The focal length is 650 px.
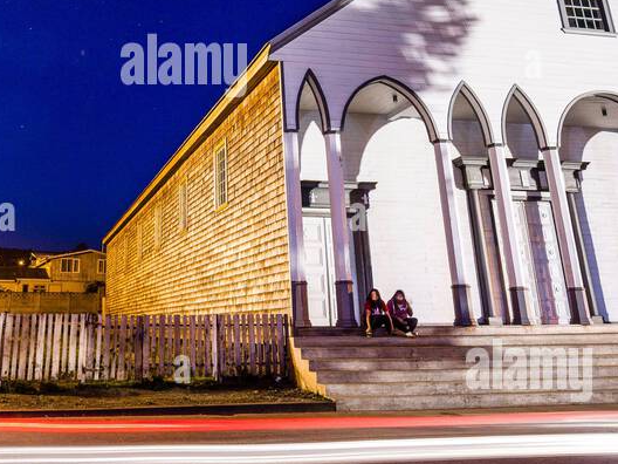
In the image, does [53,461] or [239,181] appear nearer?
[53,461]

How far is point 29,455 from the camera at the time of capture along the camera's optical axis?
707cm

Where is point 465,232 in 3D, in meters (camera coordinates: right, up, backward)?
(3.73, 0.11, -17.61)

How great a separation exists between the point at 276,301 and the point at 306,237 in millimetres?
2661

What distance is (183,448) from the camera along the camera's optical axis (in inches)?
313

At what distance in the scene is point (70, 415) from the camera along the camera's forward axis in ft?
31.9

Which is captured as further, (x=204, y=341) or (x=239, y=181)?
(x=239, y=181)

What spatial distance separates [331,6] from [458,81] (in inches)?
138

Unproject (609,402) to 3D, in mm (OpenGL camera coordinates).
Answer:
(4858, -2716, -12836)

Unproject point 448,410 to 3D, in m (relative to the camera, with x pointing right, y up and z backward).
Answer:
(2.10, -2.77, -11.81)

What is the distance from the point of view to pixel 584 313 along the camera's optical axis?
1571cm

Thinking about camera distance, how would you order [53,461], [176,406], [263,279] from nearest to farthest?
[53,461], [176,406], [263,279]

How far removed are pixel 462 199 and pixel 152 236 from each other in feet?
46.1

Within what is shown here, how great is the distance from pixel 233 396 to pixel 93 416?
246cm

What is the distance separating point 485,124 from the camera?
52.8 ft

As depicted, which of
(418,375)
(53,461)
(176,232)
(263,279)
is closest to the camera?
(53,461)

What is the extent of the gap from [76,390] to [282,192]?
5510mm

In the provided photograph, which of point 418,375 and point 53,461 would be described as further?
point 418,375

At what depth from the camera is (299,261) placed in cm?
1337

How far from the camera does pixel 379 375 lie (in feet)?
39.9

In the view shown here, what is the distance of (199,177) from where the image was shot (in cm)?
2034

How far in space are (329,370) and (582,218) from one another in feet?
33.5

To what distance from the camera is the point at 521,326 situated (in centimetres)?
1500
